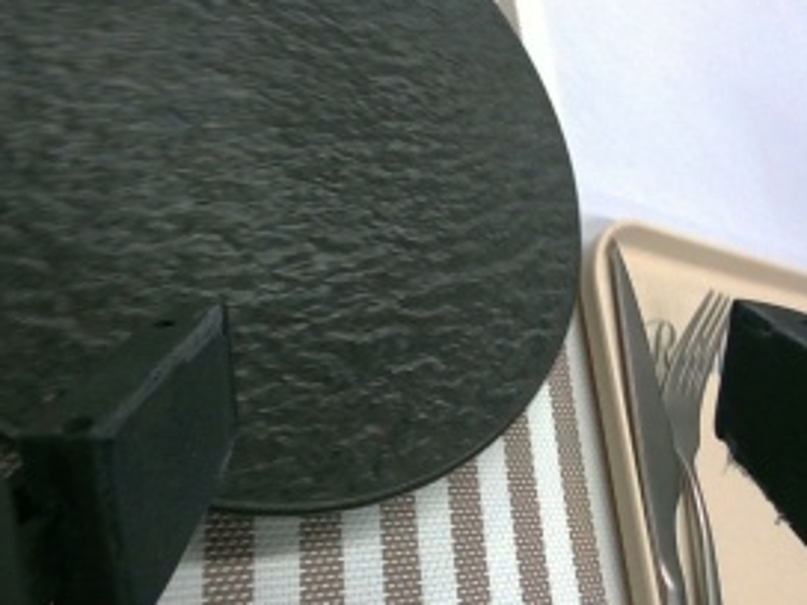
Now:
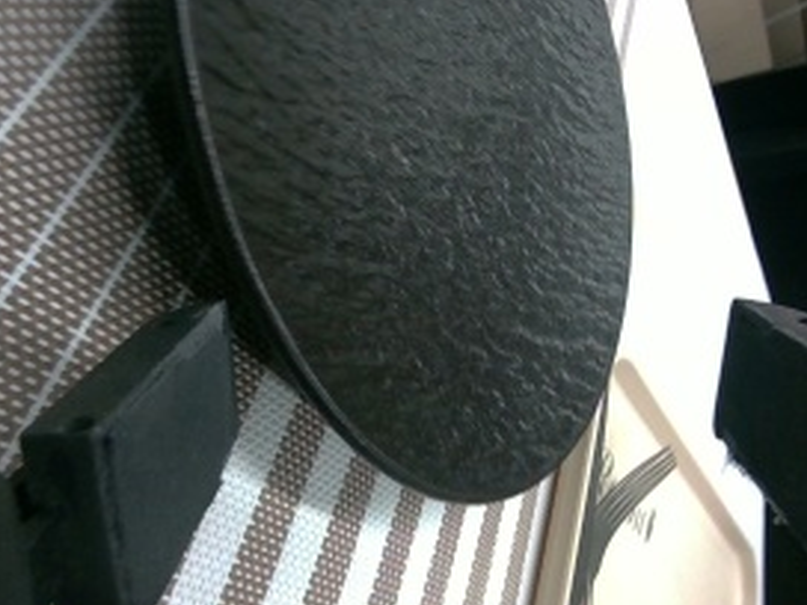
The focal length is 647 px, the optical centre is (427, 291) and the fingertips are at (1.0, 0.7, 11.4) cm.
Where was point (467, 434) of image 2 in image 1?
[394, 421]
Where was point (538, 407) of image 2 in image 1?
[493, 346]
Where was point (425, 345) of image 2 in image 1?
[312, 361]
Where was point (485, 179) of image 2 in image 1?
[332, 158]
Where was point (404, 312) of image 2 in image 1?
[276, 342]
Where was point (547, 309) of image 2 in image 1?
[475, 239]
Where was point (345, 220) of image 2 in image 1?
[164, 293]
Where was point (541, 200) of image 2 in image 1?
[419, 136]
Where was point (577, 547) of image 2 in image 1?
[639, 424]
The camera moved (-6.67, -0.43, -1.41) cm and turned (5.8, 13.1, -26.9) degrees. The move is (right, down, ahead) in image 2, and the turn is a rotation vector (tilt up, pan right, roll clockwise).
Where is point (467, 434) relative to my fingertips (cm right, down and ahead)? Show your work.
In image 1: (394, 421)
Lens distortion: small
With the camera's turn undone = (394, 421) rotated by (-5.8, -13.1, 26.9) degrees = (167, 429)
Disparity in x = 167 - 467 = -300 px
Pixels from centre = 167 - 427 = -260 px
Depth = (focal length * move right - pixels from centre * move ahead) / disparity = (647 * (-6.67) - (-260) * (-1.41)) / (-300) = (-4315.49 - 366.6) / (-300) = -4682.09 / (-300) = 15.6 cm
Right of the camera = (x - centre x) * depth / focal length = (467 - 427) * 15.6 / 647 = 1.0 cm
Down from the camera = (y - centre y) * depth / focal length = (434 - 291) * 15.6 / 647 = 3.4 cm
From the fingertips = (right, down, depth) - fingertips = (1.0, 3.4, 15.6) - (1.0, 0.7, 11.4) = (0.0, 2.7, 4.2) cm
Between the fingers? no
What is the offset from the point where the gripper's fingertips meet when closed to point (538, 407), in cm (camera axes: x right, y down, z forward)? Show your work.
In image 1: (493, 346)
Lens distortion: small
With the camera's turn undone = (493, 346) rotated by (-5.8, -13.1, 26.9) degrees = (301, 401)
Disparity in x = 301 - 538 = -237 px
Pixels from centre = 301 - 427 = -126 px
Depth = (focal length * move right - pixels from centre * move ahead) / disparity = (647 * (-6.67) - (-126) * (-1.41)) / (-237) = (-4315.49 - 177.66) / (-237) = -4493.15 / (-237) = 19.0 cm
Right of the camera = (x - centre x) * depth / focal length = (538 - 427) * 19.0 / 647 = 3.3 cm
Down from the camera = (y - centre y) * depth / focal length = (407 - 291) * 19.0 / 647 = 3.4 cm
From the fingertips = (right, down, depth) - fingertips = (3.3, 3.4, 19.0) - (1.0, 0.7, 11.4) = (2.3, 2.7, 7.6) cm
Between the fingers? no
